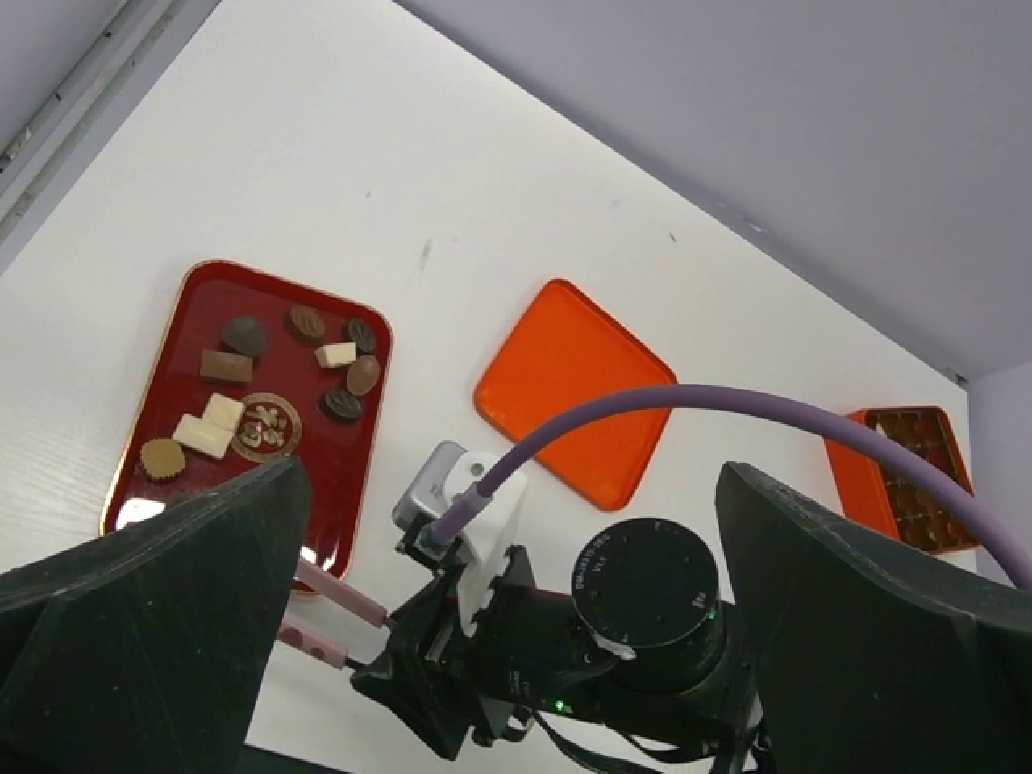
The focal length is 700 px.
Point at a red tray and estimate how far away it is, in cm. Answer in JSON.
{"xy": [229, 291], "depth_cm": 55.5}
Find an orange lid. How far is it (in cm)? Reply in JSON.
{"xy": [571, 358], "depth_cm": 70.3}
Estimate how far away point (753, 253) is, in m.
0.91
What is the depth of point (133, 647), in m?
0.08
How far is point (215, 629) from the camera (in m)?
0.11
